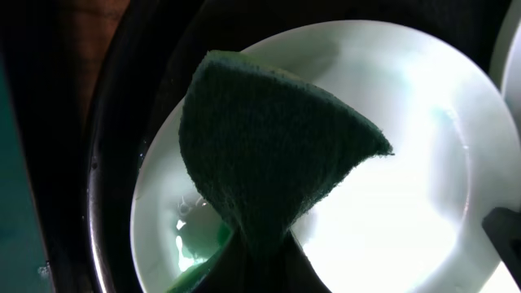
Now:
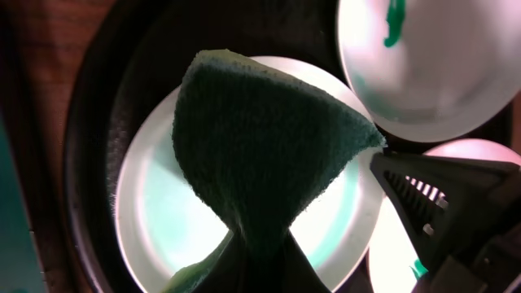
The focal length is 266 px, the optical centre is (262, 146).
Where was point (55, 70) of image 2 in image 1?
[100, 46]
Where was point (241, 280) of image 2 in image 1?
on the gripper
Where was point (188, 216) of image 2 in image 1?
hidden
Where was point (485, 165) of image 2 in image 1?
out of view
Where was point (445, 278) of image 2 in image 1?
out of view
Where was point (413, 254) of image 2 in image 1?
out of view
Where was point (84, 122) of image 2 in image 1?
[127, 117]
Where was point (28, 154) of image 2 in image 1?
[64, 148]
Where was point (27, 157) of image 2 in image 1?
[62, 152]
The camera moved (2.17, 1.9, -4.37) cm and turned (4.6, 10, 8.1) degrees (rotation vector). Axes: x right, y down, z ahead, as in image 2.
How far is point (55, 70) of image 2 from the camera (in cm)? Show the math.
Match in image 1: (100, 46)
Lens distortion: small
With the camera's turn undone = (100, 46) rotated by (-4.6, -10, -8.1) degrees = (20, 87)
Shift in x = 20 − 55 = -35 px
Pixels from centre = 20 − 262 = -242 px
Depth = (focal length × move right − pixels from centre × move ahead) ÷ shift = (266 × 2.17 − (-242) × (-4.37)) ÷ (-35) = (577.22 − 1057.54) ÷ (-35) = -480.32 ÷ (-35) = 13.7 cm
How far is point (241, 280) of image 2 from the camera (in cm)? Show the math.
Match in image 1: it moves with the camera, so can't triangulate
Depth ≈ 6.0 cm
